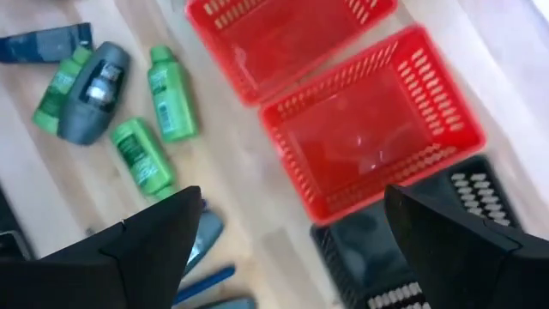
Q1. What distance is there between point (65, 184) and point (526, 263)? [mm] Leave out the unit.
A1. 394

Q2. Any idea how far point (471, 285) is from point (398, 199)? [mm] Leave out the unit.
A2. 34

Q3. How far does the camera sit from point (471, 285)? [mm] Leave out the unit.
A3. 68

